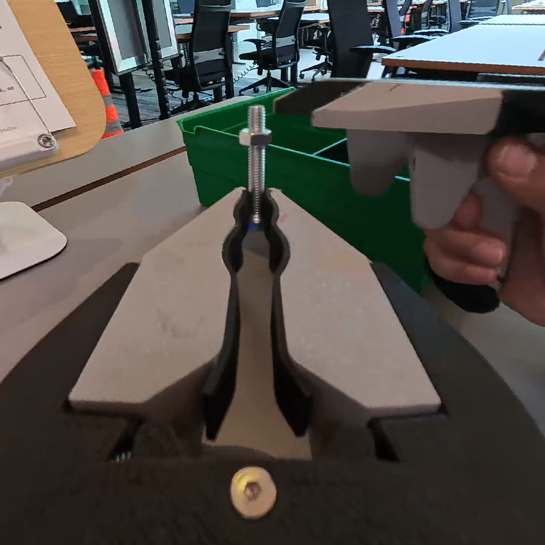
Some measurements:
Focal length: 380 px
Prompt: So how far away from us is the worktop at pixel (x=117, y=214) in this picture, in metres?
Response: Somewhere near 0.435 metres.

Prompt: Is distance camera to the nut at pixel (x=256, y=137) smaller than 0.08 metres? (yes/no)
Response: No.

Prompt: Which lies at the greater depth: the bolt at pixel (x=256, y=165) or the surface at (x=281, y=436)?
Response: The surface at (x=281, y=436), I'd say.

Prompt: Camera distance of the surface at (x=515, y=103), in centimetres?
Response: Around 12.8 centimetres.

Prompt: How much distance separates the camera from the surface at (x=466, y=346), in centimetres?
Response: It's 7.8 centimetres away.

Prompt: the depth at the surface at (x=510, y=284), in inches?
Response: About 8.3 inches from the camera.

